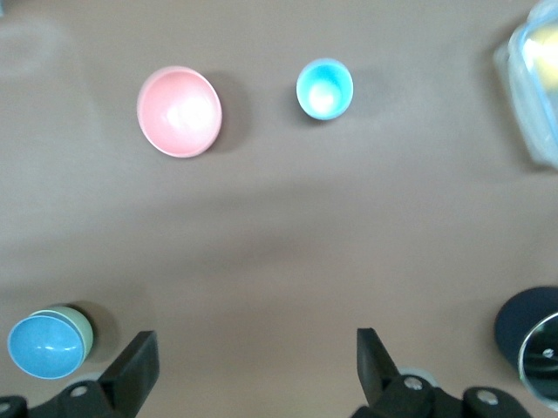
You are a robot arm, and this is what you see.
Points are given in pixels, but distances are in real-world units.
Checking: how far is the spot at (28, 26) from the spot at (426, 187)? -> Around 73.4 cm.
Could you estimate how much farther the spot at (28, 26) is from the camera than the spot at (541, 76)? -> Around 15.0 cm.
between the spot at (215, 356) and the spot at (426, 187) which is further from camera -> The spot at (215, 356).
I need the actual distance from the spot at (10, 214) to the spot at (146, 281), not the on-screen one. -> Around 30.4 cm.
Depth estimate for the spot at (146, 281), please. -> Around 64.9 cm.
